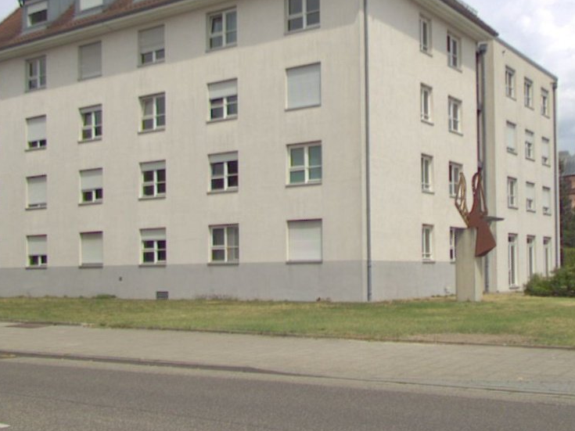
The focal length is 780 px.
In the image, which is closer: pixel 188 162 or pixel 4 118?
pixel 188 162

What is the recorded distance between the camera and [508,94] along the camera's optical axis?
4003cm

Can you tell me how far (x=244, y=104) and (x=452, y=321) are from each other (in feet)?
45.3

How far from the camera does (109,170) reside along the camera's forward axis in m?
33.6

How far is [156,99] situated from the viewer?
32322 mm

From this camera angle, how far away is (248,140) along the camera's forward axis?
96.1ft

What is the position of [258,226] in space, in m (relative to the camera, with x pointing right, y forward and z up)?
(-1.07, 28.84, -0.41)

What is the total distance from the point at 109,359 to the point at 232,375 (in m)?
3.37

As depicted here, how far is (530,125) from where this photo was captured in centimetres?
4197

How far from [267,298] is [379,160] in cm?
629

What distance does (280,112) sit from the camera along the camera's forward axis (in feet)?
93.5

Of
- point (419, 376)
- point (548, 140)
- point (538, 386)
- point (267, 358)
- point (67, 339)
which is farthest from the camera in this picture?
point (548, 140)

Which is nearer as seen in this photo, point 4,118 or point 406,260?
point 406,260

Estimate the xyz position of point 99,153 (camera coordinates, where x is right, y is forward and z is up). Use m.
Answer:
(-8.11, 33.99, 2.57)

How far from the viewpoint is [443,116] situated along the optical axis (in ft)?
106

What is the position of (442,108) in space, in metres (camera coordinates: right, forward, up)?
(6.38, 32.33, 4.27)

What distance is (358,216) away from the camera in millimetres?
26433

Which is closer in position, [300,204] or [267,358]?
[267,358]

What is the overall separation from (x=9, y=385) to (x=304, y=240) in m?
17.3

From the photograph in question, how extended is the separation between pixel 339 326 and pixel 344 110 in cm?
1073

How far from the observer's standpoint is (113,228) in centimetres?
3326

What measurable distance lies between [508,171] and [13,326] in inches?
1004

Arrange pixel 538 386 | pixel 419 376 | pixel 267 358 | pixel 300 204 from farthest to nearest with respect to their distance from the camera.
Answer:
pixel 300 204, pixel 267 358, pixel 419 376, pixel 538 386
